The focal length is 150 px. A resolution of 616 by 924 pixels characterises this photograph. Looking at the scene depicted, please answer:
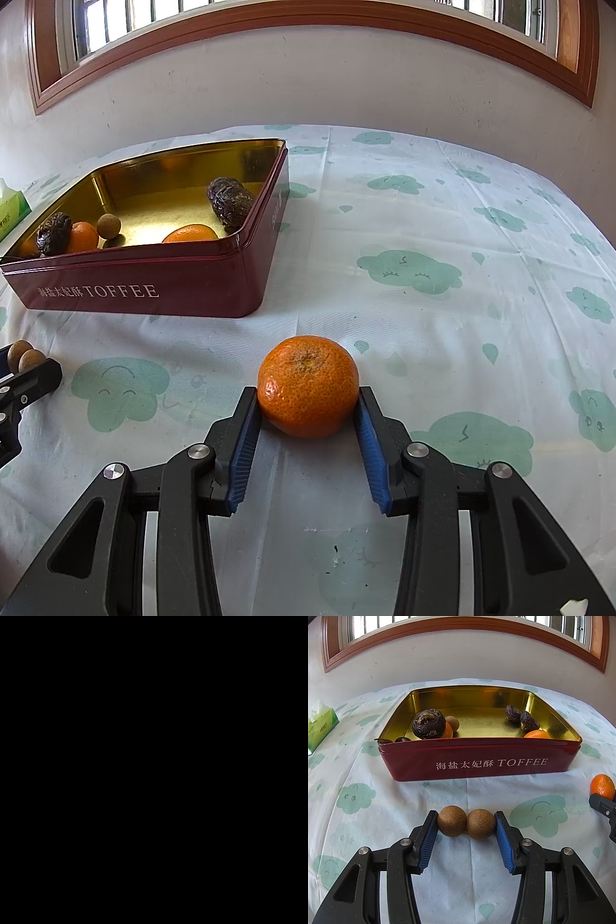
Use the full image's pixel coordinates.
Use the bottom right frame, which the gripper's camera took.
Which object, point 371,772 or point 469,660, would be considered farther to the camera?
point 469,660

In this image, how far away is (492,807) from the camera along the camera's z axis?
0.13 meters

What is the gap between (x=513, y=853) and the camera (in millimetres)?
67

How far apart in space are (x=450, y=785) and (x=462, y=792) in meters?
0.01

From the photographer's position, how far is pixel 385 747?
122mm

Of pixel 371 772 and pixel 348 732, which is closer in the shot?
pixel 371 772

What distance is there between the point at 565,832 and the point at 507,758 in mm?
99

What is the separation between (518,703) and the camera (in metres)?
0.27

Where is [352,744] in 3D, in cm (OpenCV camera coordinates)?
(-20.2, -5.0, 21.2)

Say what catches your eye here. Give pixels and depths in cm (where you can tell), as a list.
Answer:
- red toffee tin [479, 763]: 14.3 cm
- green tissue pack [315, 728]
- tablecloth [346, 817]: 12.1 cm
- tangerine [602, 786]

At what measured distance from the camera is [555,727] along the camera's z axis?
0.19m

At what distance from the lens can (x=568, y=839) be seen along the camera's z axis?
0.340ft

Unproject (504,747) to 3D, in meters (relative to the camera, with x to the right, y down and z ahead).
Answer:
(0.039, -0.021, 0.128)

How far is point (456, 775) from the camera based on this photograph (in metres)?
0.15

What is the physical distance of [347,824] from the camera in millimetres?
115

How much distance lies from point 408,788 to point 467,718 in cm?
16.1

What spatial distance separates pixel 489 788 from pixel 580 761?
16.9 cm
